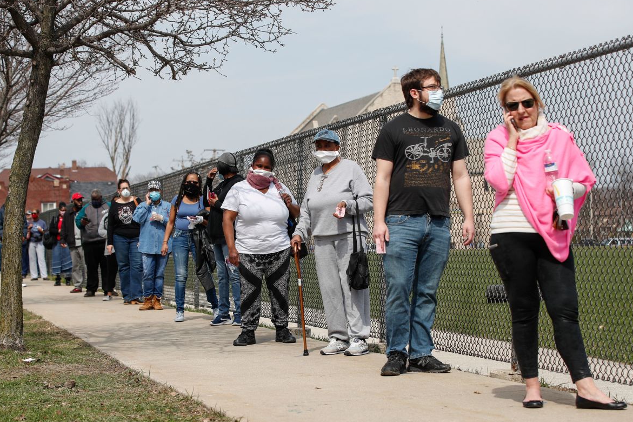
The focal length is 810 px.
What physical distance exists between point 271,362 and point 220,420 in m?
2.28

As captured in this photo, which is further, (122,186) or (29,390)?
(122,186)

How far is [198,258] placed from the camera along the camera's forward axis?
35.2 ft

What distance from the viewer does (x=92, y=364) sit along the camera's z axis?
7088 mm

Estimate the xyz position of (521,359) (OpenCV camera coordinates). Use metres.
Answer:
(1.22, 0.88, 4.87)

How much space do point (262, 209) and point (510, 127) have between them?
380 cm

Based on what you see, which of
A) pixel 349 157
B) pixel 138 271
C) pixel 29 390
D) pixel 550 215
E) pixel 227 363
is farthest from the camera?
pixel 138 271

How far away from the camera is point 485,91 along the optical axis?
645cm

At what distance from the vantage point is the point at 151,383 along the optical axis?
6.01 meters

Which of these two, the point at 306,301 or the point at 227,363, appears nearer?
the point at 227,363

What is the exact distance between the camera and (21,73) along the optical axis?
1580 cm

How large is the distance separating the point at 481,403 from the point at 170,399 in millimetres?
2017

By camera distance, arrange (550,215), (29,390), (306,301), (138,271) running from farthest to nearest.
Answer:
1. (138,271)
2. (306,301)
3. (29,390)
4. (550,215)

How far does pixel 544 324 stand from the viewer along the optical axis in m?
8.71

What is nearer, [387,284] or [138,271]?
[387,284]

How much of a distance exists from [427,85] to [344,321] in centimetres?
241

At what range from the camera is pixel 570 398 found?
16.7 ft

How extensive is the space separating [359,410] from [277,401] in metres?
0.61

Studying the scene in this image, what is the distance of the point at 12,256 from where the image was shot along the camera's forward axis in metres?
7.71

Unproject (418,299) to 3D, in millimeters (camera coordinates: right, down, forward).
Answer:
(783, 681, 6250)

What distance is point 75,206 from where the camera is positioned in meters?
16.9

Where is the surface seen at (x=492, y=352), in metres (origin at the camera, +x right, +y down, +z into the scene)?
(1.49, 1.20, 6.92)

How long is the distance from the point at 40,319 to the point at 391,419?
7.92m
